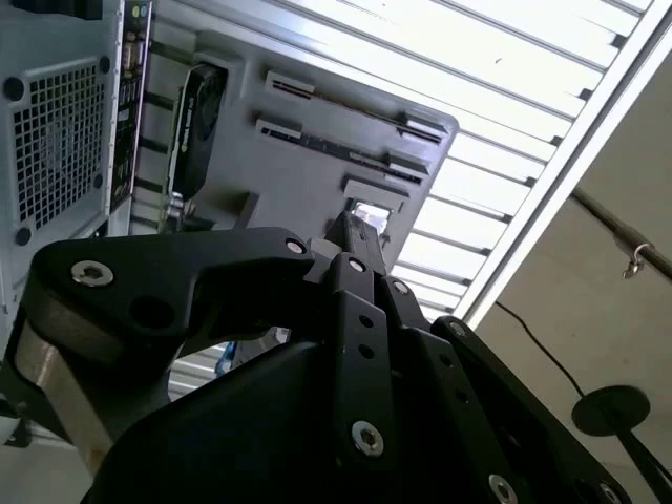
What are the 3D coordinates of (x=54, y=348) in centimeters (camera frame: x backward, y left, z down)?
(-6.9, 4.7, 1.6)

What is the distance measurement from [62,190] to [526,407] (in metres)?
0.280

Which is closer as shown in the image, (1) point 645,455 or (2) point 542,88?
(2) point 542,88

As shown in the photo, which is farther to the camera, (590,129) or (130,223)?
(130,223)

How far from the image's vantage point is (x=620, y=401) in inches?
69.42

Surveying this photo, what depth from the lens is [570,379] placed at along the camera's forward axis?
165.8 cm

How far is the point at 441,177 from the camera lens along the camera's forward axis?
0.371 m

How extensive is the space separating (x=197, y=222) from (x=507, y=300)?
1.333 meters

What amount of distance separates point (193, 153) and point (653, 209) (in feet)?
4.860

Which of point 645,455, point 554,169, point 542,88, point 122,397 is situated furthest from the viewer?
point 645,455

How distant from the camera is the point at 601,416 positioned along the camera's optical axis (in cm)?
180.8

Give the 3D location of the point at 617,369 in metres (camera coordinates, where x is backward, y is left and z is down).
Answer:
(-1.662, -1.144, 0.477)

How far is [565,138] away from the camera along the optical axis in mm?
354

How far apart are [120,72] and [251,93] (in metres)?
0.093

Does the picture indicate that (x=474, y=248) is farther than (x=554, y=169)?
Yes

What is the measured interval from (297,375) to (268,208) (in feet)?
1.025

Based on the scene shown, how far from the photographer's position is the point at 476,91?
33.3 centimetres

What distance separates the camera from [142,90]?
32.2cm

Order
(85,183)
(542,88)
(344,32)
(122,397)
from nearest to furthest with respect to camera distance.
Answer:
(122,397), (85,183), (344,32), (542,88)

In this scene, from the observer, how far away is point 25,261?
0.239m

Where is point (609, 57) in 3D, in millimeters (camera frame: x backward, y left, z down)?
(-321, -214, -151)

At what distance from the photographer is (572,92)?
1.099 ft

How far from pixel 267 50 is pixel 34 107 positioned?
0.167 m
